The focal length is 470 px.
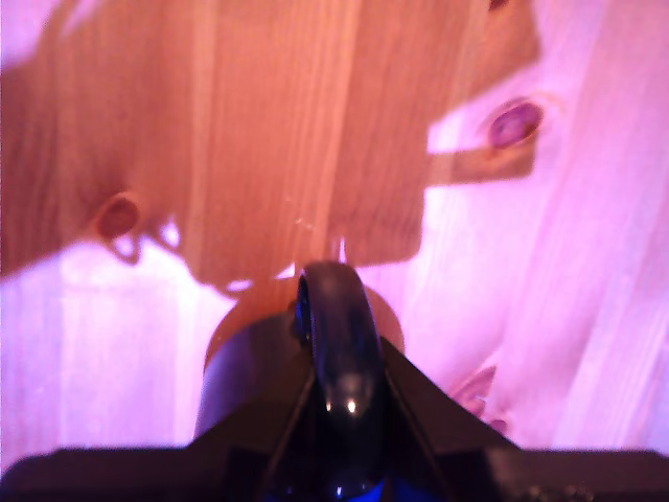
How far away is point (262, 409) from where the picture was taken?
3.55 inches

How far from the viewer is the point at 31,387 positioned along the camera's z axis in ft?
0.608

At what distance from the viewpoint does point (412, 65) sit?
179 mm

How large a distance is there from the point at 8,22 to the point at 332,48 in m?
0.102

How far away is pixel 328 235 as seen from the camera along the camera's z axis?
19.3 centimetres

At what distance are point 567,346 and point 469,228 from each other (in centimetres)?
9.7

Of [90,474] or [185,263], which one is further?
[185,263]

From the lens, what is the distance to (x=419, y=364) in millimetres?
227

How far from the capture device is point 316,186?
0.606 feet

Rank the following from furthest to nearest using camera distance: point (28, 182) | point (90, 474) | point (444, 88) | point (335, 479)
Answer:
1. point (444, 88)
2. point (28, 182)
3. point (335, 479)
4. point (90, 474)

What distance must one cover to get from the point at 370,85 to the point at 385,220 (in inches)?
2.10

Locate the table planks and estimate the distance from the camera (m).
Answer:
(315, 124), 0.177 m

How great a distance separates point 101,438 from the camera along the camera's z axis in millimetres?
199

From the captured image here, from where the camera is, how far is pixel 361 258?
200 mm

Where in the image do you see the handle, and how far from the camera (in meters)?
(337, 336), 0.100 meters

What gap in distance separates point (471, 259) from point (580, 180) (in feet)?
0.200

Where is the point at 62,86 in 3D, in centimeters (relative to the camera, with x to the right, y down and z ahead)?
(-9.0, -5.3, 15.4)

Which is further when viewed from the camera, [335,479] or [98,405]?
[98,405]

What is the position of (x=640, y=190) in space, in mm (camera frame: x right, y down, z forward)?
(142, -29, 227)
